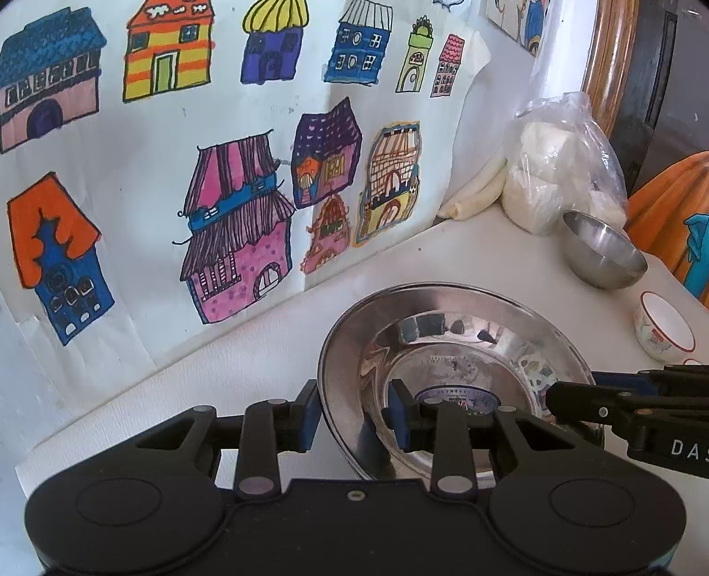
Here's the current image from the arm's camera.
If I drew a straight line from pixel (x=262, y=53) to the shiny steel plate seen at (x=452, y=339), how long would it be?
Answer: 7.4 in
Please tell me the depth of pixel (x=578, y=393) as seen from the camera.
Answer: That's 5.3 in.
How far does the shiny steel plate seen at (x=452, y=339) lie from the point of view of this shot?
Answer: It's roughly 7.6 in from the lens.
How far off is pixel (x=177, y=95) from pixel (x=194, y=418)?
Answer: My estimate is 5.0 in.
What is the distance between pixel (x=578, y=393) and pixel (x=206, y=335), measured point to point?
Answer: Roughly 8.5 in in a straight line.
